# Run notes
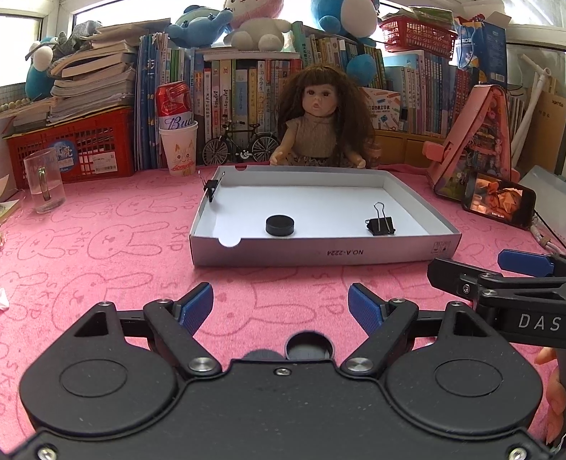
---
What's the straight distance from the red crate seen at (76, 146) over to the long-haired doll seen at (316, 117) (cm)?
It comes to 52.9 cm.
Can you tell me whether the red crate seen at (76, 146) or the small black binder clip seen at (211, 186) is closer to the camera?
the small black binder clip
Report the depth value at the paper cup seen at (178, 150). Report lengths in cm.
I'd estimate 46.8 cm.
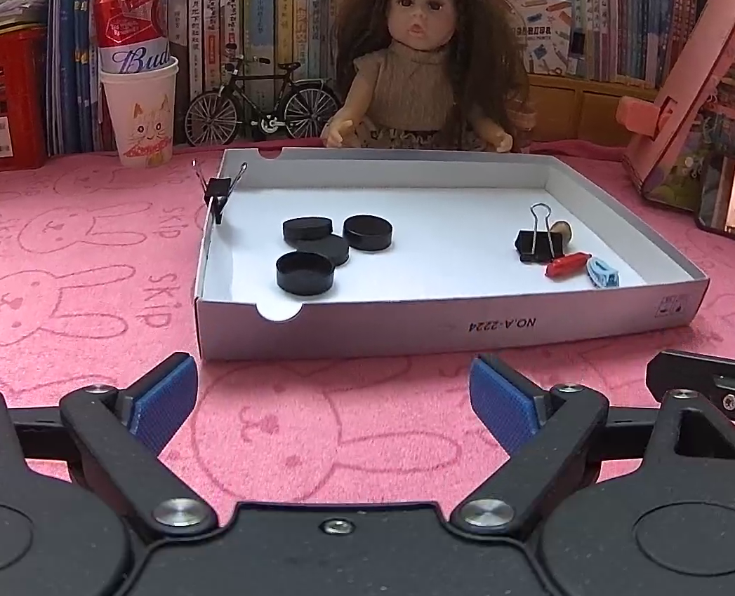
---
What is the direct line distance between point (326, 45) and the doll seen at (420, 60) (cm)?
Roughly 13.2 cm.
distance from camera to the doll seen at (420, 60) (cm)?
Maybe 46.7 cm.
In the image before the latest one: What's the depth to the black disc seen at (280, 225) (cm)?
It's roughly 31.5 cm from the lens.
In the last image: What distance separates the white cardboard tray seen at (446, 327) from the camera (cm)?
Close to 25.8 cm.
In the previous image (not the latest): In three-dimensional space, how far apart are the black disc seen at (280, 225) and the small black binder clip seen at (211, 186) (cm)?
Somewhere around 11.3 cm.
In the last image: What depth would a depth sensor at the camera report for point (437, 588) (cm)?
That's 5.1 cm.
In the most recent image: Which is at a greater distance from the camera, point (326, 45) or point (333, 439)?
My answer is point (326, 45).
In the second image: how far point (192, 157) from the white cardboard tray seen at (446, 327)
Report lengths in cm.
Around 35.8 cm, point to point.
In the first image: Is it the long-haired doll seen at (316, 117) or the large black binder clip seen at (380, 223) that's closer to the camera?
The large black binder clip.
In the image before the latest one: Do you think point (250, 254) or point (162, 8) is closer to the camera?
Point (250, 254), I think.
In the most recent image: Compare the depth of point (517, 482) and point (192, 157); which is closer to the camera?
That would be point (517, 482).
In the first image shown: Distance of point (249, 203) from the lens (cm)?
38.9 cm.
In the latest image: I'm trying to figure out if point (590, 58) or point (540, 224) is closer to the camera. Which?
The nearer one is point (540, 224).
